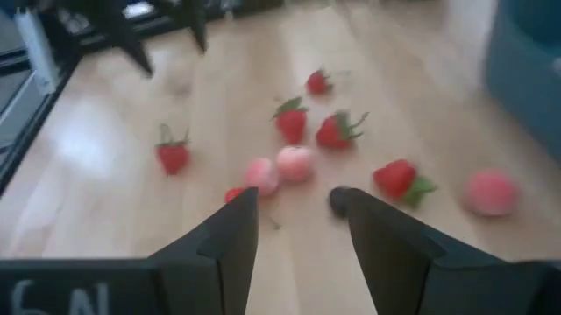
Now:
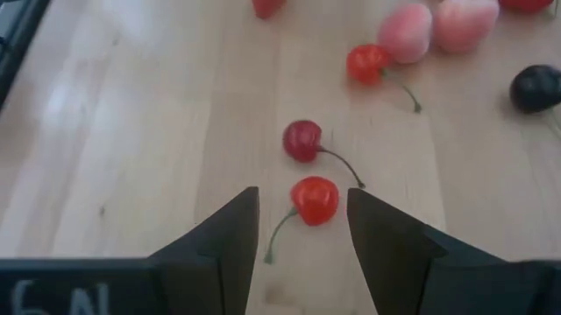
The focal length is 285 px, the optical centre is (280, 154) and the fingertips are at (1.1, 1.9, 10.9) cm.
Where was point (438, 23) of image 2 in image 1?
[279, 167]
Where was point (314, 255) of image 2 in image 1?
out of view
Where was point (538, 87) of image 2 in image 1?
[340, 202]
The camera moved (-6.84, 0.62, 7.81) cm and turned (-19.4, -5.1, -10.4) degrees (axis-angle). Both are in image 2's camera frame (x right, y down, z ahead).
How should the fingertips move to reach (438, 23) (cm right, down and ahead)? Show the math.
In image 1: (279, 167)
Lens distortion: small
Corrected for the turn = (279, 167) rotated by (19.4, 5.1, 10.4) degrees = (312, 70)
Parallax in x = 312 − 438 = -126 px
Pixels from centre = 312 − 280 = 32 px
Depth = (focal length × move right − pixels from centre × move ahead) / parallax = (285 × (-6.84) − 32 × 7.81) / (-126) = (-1949.4 − 249.92) / (-126) = -2199.32 / (-126) = 17.5 cm
Right of the camera ≈ 9.9 cm
Down from the camera ≈ -8.2 cm
From the fingertips = (right, down, depth) − fingertips = (9.9, -8.2, 17.5) − (1.1, 1.9, 10.9) = (8.8, -10.1, 6.6) cm
Is that point where the fingertips would close? no
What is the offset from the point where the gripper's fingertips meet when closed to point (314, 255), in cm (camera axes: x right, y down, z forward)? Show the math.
In image 1: out of view, so can't triangulate
Depth by eye ≈ 15.4 cm
Right of the camera = (x − centre x) × depth / focal length = (314 − 280) × 15.4 / 285 = 1.8 cm
Down from the camera = (y − centre y) × depth / focal length = (255 − 154) × 15.4 / 285 = 5.5 cm
From the fingertips = (right, down, depth) − fingertips = (1.8, 5.5, 15.4) − (1.1, 1.9, 10.9) = (0.7, 3.6, 4.5) cm
Is that point where the fingertips would close? no
